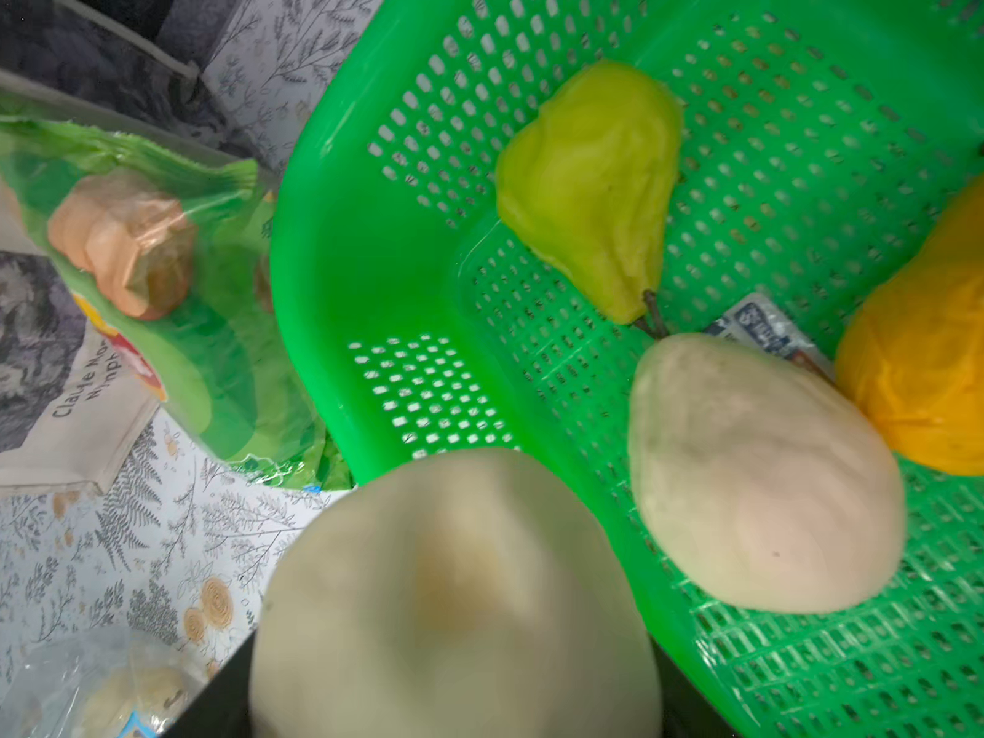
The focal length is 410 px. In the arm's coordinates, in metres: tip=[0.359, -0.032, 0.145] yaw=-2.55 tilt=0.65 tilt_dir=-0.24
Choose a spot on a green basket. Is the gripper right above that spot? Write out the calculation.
Green basket: pixel (847, 101)
Going straight down, the gripper lands at: (562, 479)
Offset right in the picture ≈ 0.108 m
Offset up in the picture ≈ 0.149 m
Picture right, in the arm's axes = (cos(yaw), sin(yaw)) = (cos(-2.55), sin(-2.55)) = (-0.830, -0.558)
Picture up, in the arm's axes = (-sin(yaw), cos(yaw)) = (0.558, -0.830)
Move = offset right · picture right + offset up · picture up = 0.108 · (-0.830, -0.558) + 0.149 · (0.558, -0.830) = (-0.006, -0.184) m
New position = tip + move = (0.359, -0.032) + (-0.006, -0.184) = (0.353, -0.216) m
Length of the move = √((-0.006)² + (-0.184)²) = 0.184 m
Lined up (within 0.02 m)? 0.184 ≥ 0.02, so no
